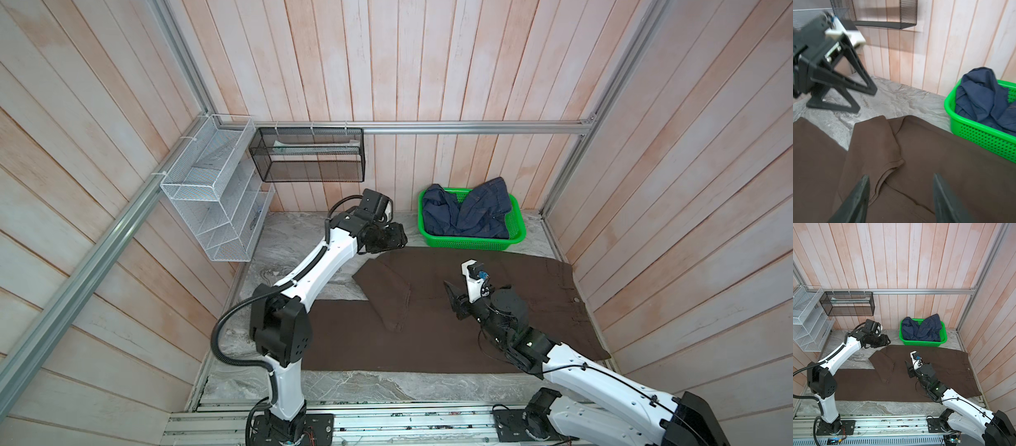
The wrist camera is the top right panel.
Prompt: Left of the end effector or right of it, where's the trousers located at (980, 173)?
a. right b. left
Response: a

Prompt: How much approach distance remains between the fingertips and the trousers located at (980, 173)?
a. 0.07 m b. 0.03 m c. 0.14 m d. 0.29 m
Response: c

